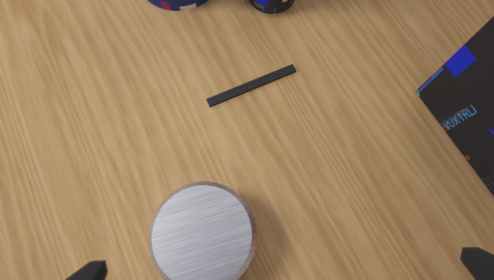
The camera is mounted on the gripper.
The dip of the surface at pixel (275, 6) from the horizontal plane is 90°.
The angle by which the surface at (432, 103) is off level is 90°.
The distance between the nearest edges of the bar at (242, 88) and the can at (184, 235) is 8.0 centimeters.
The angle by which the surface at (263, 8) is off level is 90°.
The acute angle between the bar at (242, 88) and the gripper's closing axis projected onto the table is 23°.
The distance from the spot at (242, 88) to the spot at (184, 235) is 15.2 centimeters.
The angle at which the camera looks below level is 71°.
